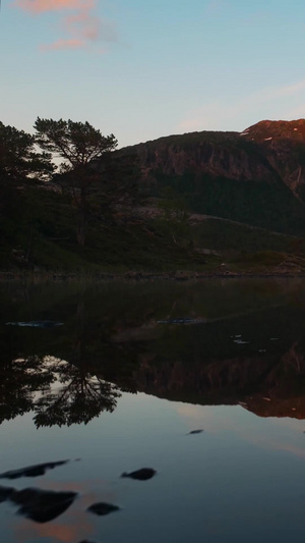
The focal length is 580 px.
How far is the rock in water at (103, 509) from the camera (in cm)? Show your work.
Edges: (87, 510), (119, 507)
Physical span ≈ 33.1 cm
Span in pixels = √((119 − 87)² + (510 − 507)²) = 32 px
Distance = focal length × physical span ÷ span in pixels = 580 × 33.1 ÷ 32 = 599.9 cm
